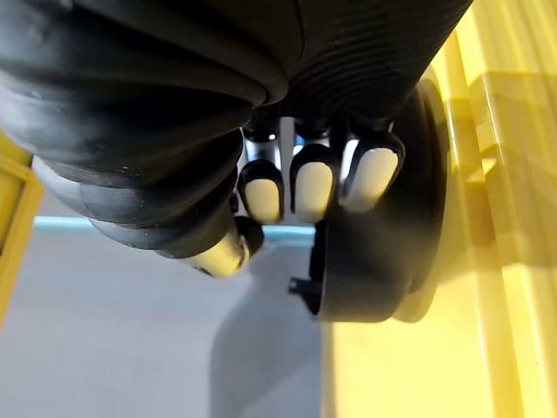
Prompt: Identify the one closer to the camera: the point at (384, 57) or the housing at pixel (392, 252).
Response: The point at (384, 57)

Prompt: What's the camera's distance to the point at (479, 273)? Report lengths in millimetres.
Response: 125 millimetres

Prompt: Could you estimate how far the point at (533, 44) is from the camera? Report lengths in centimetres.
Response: 13.2 centimetres

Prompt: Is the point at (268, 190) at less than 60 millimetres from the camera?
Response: No

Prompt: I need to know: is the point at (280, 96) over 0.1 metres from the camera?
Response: No

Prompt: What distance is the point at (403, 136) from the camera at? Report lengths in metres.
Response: 0.156 metres

